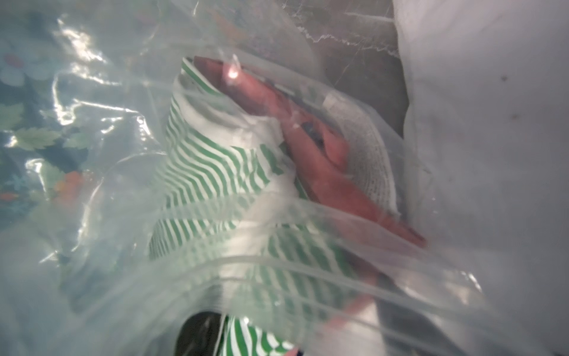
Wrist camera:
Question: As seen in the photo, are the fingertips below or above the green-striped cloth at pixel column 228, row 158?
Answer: Below.

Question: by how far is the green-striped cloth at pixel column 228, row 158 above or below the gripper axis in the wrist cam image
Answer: Up by 5.6 centimeters.

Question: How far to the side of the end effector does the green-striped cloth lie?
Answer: Left by 2.7 centimeters.

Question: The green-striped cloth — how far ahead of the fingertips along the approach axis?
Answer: 1.6 centimeters.

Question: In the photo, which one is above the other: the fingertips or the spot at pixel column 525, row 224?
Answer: The spot at pixel column 525, row 224.

